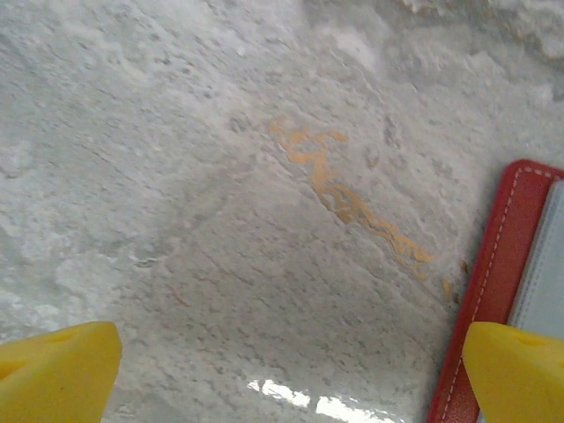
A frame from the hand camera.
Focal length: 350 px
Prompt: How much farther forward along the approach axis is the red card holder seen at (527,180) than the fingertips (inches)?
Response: 1.5 inches.

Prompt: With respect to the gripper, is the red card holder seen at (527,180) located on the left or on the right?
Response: Right.

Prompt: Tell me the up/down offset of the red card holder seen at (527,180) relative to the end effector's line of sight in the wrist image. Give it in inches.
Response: Up: 1.3 inches.

